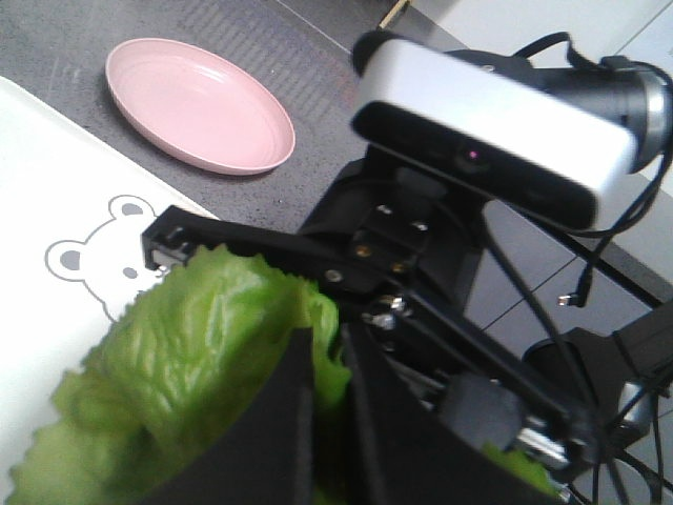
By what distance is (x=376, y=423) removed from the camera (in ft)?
0.253

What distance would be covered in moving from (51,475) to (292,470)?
81 millimetres

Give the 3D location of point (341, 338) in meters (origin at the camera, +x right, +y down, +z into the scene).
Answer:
(0.004, 0.025, 0.119)

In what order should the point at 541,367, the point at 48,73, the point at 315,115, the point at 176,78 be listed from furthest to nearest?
1. the point at 315,115
2. the point at 176,78
3. the point at 48,73
4. the point at 541,367

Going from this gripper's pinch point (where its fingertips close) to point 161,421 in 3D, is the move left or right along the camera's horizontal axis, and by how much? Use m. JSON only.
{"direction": "left", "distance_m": 0.034}

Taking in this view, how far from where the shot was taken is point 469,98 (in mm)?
141

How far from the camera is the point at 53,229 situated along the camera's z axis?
367mm

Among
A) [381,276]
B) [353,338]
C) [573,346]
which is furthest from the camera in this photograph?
[573,346]

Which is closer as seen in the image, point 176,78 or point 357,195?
point 357,195

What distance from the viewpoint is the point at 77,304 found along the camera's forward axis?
1.115ft

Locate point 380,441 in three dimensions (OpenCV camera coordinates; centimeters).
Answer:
(0.8, 2.9, 7.2)

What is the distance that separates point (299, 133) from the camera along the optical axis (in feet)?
2.087

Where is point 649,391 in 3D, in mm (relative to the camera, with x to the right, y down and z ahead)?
(221, 110, 357)

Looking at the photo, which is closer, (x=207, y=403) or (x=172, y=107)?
(x=207, y=403)

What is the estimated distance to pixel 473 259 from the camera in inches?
7.84

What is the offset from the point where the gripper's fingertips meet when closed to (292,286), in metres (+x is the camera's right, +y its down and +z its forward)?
(-0.008, -0.016, 0.013)

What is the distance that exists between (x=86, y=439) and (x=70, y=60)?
0.475 metres

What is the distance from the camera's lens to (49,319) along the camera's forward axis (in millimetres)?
324

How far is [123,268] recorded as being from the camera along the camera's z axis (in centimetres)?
37.5

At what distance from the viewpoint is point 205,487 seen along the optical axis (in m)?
0.061

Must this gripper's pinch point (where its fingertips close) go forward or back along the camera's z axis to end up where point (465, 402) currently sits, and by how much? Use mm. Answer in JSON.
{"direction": "forward", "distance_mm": 26}

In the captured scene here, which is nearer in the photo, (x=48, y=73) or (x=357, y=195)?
(x=357, y=195)

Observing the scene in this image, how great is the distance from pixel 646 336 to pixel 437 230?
0.888ft

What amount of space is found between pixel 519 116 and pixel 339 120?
0.588 metres

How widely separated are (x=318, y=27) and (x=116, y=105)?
0.519 metres

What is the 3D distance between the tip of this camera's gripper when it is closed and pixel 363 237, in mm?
53

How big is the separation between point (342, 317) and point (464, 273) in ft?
0.160
